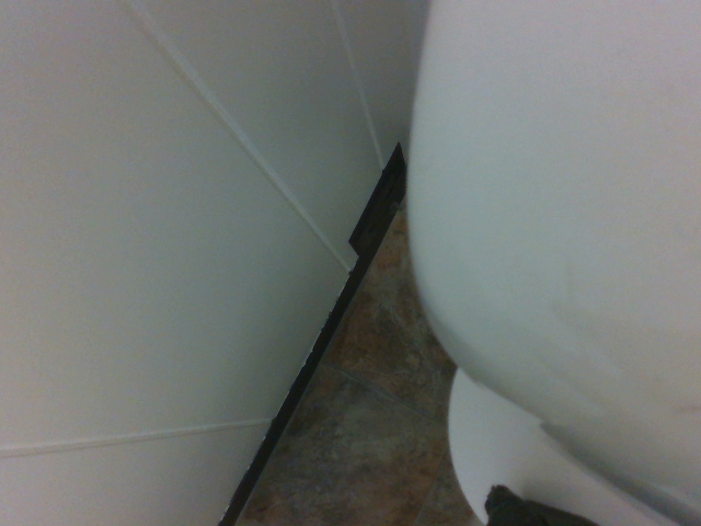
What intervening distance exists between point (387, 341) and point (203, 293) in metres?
0.492

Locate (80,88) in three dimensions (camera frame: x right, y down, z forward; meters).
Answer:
(-0.099, -0.062, 0.245)

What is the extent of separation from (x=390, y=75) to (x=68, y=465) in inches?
15.19

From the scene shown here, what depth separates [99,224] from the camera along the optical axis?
29.0cm

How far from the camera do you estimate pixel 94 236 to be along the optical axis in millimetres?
291

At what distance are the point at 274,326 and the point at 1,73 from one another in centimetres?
39.4

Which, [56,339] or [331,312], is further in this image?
[331,312]

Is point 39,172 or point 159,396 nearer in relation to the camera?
point 39,172

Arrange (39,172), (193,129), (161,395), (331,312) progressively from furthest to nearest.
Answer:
(331,312)
(161,395)
(193,129)
(39,172)

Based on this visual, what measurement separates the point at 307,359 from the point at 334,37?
1.379 ft

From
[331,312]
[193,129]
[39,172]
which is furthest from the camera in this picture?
[331,312]

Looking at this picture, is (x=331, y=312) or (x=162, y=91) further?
(x=331, y=312)

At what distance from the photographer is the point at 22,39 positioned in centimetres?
21.3

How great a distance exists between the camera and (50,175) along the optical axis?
25.1 cm

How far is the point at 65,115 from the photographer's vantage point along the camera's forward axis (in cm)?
24.4

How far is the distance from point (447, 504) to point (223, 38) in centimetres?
68.6

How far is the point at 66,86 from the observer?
0.239 metres

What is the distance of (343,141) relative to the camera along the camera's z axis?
53.7 centimetres

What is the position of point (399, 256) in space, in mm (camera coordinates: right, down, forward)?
(64, 0, 902)

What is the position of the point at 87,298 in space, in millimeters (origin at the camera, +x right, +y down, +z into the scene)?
(-121, 19, 307)

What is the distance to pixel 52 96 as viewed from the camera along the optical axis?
9.25 inches

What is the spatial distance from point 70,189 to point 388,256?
2.166ft

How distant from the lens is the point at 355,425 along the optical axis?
866 millimetres
